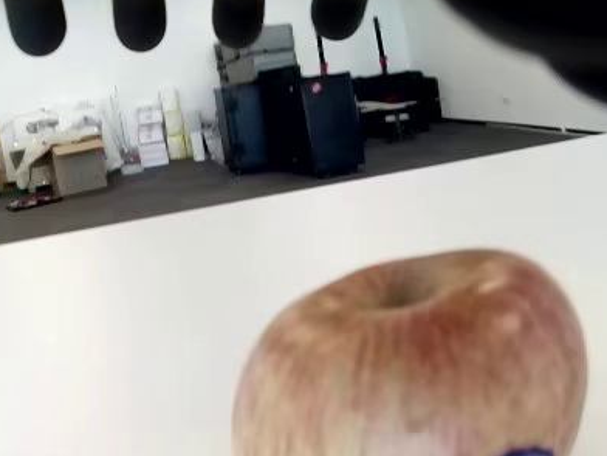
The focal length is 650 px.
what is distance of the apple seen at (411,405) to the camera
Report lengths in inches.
4.3 inches

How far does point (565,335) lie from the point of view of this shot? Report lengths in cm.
11.9 centimetres

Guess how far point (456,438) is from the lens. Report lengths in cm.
10.5 centimetres

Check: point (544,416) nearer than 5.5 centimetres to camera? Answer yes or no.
no

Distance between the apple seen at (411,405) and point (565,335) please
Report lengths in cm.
3.7 centimetres

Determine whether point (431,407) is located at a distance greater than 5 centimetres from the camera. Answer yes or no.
yes

